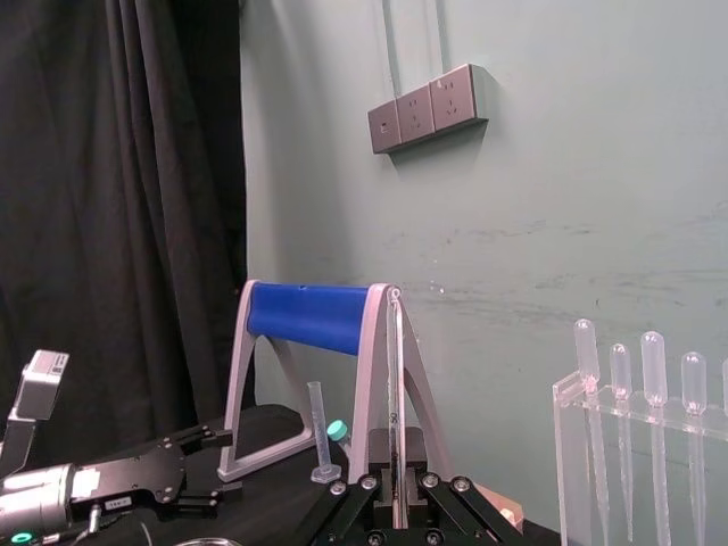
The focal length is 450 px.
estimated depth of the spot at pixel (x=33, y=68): 106.5cm
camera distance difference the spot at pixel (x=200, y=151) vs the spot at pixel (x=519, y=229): 27.8cm
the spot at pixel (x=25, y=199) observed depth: 106.9cm
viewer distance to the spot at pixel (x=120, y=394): 115.2cm
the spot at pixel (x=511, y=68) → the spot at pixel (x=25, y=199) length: 112.2cm
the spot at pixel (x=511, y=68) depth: 70.3cm
